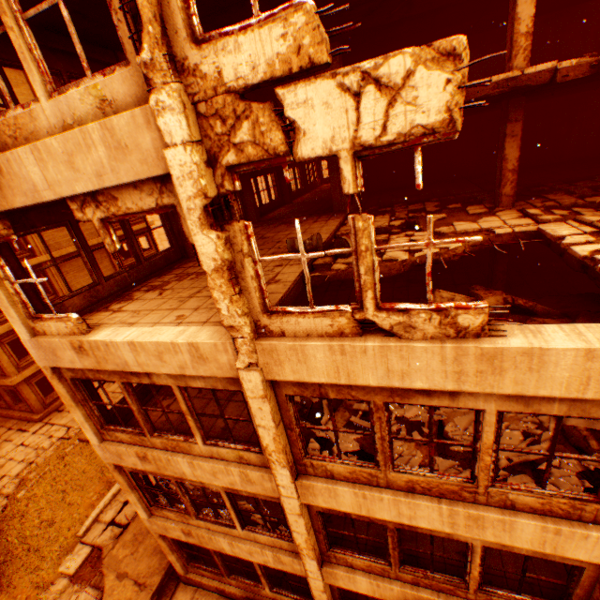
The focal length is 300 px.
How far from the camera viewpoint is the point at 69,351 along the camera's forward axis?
227 inches

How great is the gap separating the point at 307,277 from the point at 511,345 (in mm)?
2363

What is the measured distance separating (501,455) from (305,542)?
428 cm

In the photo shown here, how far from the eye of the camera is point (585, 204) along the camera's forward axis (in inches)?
308

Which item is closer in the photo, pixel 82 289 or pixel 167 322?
pixel 167 322

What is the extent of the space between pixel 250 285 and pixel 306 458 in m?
3.44

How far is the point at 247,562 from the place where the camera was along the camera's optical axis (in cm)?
967

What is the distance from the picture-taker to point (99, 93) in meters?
3.40

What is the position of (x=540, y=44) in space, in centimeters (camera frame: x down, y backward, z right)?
(-1054, -1238, 993)

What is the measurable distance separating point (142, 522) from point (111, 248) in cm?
1191

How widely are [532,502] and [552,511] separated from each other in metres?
0.29

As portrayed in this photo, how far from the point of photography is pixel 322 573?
683 centimetres

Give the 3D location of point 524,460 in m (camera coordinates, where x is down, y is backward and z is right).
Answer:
(2.70, -5.04, 3.77)

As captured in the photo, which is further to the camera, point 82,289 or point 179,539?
point 179,539

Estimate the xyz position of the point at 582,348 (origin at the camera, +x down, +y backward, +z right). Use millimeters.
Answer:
(483, -3002, 2828)

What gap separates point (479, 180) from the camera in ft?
44.3

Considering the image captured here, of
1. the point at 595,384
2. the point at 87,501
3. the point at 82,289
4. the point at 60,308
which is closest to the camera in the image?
the point at 595,384

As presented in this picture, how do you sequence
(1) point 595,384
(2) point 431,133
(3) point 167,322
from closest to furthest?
1. (2) point 431,133
2. (1) point 595,384
3. (3) point 167,322

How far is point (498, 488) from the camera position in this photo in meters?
4.37

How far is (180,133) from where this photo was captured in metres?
3.14

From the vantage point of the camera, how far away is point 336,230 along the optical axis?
10344 mm

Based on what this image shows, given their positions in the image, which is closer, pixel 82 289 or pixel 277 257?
pixel 277 257

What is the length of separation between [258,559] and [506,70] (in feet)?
45.3
